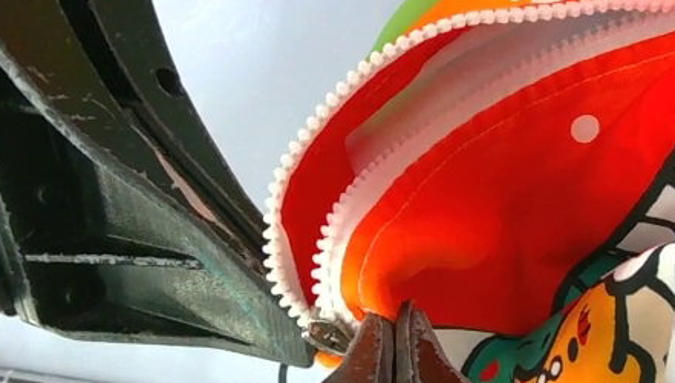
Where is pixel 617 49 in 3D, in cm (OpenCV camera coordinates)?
(6.7, -3.4, 15.4)

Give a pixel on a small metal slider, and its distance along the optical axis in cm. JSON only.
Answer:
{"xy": [328, 334], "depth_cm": 15.1}

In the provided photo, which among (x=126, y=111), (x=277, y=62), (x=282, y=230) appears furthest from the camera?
(x=277, y=62)

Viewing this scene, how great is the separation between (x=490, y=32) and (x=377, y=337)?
7.6cm

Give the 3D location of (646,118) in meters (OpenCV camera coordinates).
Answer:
(0.076, -0.018, 0.157)

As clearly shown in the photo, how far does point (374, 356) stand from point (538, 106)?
0.269 ft

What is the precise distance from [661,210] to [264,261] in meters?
0.102

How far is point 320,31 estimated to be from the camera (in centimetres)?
58.8

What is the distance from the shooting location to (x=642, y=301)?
0.395ft

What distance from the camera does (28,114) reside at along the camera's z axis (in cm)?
17.4

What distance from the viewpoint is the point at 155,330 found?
0.180m

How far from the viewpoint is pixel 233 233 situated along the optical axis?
16.4 centimetres

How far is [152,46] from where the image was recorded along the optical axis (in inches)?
7.29

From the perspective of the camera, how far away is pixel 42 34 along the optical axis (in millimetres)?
162

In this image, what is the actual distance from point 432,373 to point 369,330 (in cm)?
2.6

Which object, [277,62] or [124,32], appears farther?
[277,62]

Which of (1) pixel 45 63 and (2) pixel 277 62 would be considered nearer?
(1) pixel 45 63

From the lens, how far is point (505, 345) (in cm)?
17.6
